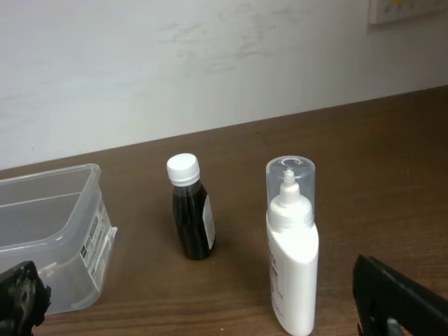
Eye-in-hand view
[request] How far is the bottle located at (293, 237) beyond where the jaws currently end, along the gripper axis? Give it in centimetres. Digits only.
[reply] 8.3
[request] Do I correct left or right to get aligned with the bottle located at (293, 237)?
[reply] right
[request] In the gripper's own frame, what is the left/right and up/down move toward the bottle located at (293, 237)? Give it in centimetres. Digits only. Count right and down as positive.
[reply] [6.8, 4.8]
